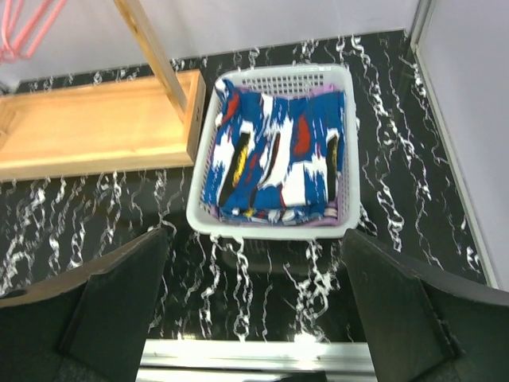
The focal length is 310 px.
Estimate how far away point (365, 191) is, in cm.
57.3
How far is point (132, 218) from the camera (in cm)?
63.4
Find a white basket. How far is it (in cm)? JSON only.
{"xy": [297, 79], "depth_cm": 61.5}
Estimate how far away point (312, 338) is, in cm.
47.5
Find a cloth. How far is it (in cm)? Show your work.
Location: (276, 162)
Edge pixels: (213, 149), (342, 162)
Span in pixels = √((342 − 213)² + (162 − 149)²) = 130 px
Actual span ≈ 20.9 cm
Distance from the camera = focal length × actual span ÷ span in pixels = 310 × 20.9 ÷ 130 = 49.8 cm
